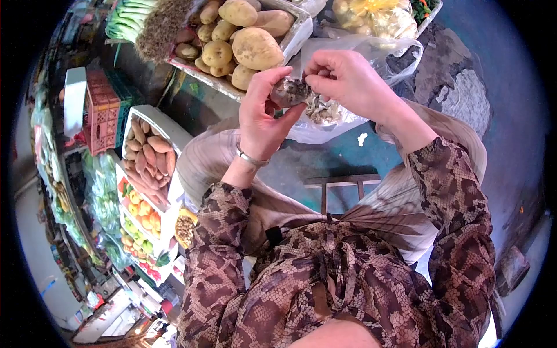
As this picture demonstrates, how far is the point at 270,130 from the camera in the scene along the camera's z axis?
0.23m

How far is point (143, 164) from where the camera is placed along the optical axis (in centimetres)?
54.5

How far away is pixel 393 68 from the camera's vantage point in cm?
50.4

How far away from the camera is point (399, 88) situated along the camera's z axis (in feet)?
1.58

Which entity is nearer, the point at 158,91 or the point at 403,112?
the point at 403,112

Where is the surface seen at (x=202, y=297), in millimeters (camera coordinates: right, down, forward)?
(-119, 175, 190)

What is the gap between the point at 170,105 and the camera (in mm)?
855

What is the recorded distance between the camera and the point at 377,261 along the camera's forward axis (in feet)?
0.63

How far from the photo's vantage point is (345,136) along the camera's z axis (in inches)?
25.85

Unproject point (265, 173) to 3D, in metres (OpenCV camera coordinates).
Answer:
(-0.090, -0.003, 0.796)

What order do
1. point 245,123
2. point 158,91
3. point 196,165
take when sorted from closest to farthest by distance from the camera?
point 245,123
point 196,165
point 158,91

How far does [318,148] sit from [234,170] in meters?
0.49

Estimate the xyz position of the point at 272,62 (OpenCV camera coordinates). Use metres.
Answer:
(-0.028, -0.247, 0.335)

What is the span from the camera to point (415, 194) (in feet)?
0.83

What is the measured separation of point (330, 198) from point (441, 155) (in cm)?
59.6

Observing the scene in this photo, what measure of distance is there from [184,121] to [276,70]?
2.830ft

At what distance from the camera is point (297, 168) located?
0.74m

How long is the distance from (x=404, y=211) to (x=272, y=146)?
0.26 m

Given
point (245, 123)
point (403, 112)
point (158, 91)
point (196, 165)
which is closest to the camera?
point (403, 112)

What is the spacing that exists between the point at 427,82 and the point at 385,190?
1.841 feet

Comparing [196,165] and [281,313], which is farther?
[196,165]

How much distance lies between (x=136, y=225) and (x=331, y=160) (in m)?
1.23
